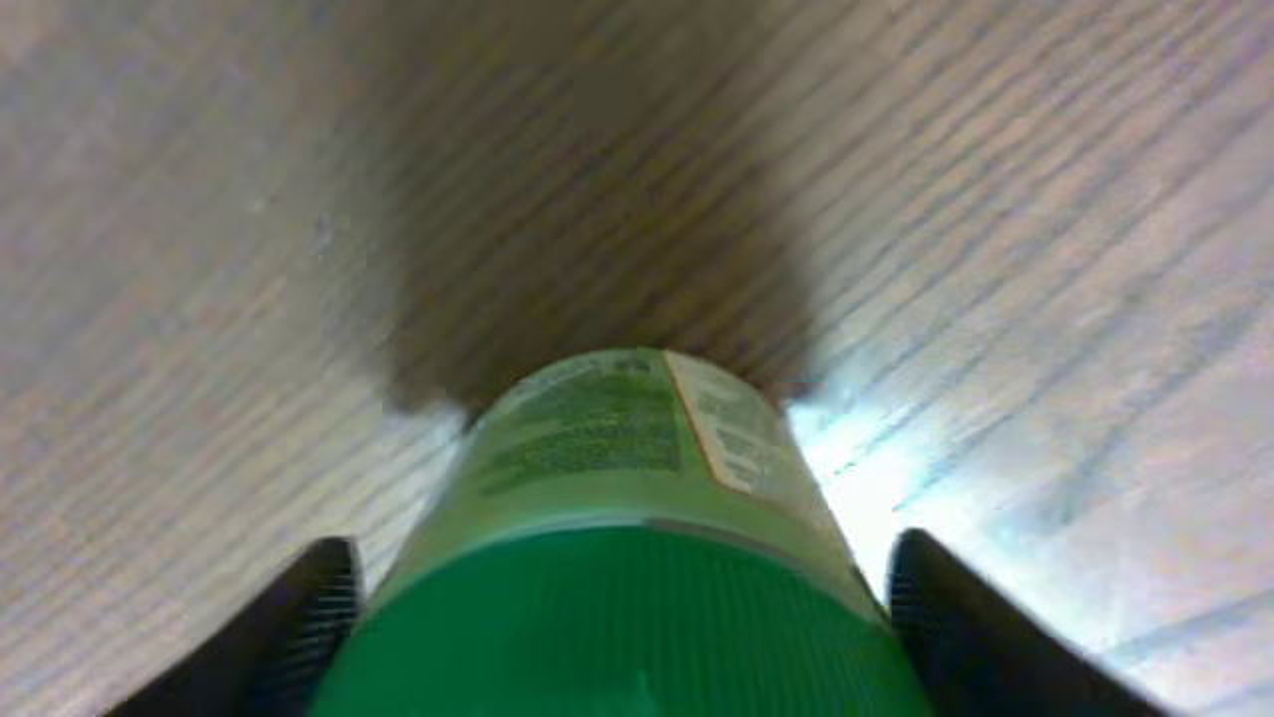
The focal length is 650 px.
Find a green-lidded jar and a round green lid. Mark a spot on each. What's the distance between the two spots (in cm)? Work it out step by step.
Green-lidded jar: at (626, 580), depth ≈ 6.2 cm
Round green lid: at (604, 620), depth ≈ 5.8 cm
Offset in the image plane ≈ 0.3 cm
Depth offset = 6.2 - 5.8 = 0.4 cm
Total distance = sqrt(offset in the image plane^2 + depth offset^2) = sqrt(0.3^2 + 0.4^2) = 0.5 cm
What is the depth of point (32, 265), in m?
0.117
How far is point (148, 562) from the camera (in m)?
0.136
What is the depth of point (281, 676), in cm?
6.9
